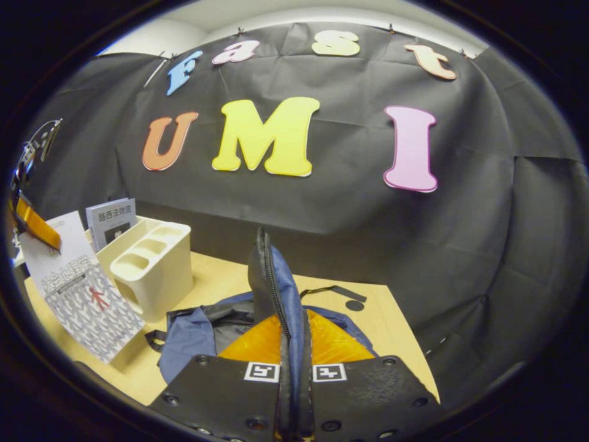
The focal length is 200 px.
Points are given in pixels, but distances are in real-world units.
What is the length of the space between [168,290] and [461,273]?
0.88 metres

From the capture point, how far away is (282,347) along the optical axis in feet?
0.28

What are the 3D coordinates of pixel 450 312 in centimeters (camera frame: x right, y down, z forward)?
(60.8, 37.6, 52.0)

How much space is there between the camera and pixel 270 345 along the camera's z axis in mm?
86

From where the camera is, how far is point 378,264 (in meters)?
0.59

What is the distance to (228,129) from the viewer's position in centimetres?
62.3

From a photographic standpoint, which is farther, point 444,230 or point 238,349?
point 444,230

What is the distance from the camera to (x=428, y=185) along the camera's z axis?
0.48 metres

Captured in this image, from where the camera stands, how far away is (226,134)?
627mm

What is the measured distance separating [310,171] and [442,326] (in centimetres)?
85.1

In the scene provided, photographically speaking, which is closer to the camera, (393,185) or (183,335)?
(183,335)

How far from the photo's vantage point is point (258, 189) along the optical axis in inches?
24.72

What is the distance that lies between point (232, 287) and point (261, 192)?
343 mm

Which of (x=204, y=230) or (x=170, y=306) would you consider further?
(x=204, y=230)

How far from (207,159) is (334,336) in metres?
0.73

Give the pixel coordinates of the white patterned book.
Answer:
[83,294]

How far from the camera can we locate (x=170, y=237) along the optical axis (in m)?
0.45

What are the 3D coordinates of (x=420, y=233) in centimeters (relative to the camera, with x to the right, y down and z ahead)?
(38.4, 3.3, 52.8)
